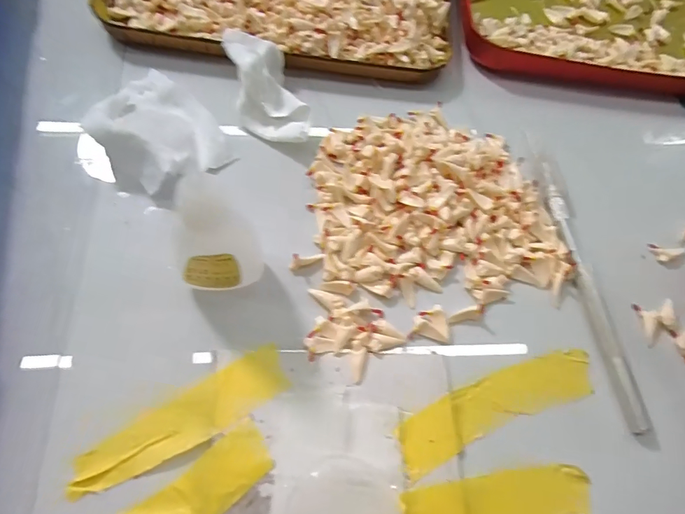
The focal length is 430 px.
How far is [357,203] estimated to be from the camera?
206 millimetres

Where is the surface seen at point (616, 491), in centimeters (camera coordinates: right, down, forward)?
(10.7, 9.2, 17.2)

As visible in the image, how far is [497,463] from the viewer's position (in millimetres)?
169

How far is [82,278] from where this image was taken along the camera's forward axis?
0.180 m

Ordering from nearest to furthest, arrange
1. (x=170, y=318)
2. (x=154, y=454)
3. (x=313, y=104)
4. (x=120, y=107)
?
(x=154, y=454) < (x=170, y=318) < (x=120, y=107) < (x=313, y=104)

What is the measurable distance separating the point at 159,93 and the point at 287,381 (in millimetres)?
162

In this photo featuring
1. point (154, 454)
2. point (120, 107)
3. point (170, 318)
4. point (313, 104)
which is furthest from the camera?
point (313, 104)

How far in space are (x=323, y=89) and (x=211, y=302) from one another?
0.442 feet

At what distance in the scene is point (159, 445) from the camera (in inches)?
6.13

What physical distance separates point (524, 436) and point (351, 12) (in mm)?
229

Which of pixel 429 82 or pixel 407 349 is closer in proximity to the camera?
pixel 407 349

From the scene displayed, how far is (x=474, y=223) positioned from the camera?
208mm

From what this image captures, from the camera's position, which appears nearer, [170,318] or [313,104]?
[170,318]

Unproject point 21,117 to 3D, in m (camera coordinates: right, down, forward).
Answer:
(-0.158, -0.068, 0.206)

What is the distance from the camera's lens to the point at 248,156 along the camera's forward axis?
0.213 m

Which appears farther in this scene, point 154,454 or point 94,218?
point 94,218

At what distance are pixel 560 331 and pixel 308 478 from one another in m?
0.127

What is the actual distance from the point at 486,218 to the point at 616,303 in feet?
0.233

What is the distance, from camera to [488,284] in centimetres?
19.5

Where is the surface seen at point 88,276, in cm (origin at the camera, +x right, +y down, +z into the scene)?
(-11.0, 0.8, 18.1)

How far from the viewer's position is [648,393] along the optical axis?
0.617 feet

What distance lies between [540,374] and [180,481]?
15.1 centimetres

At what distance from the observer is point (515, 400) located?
0.181 metres
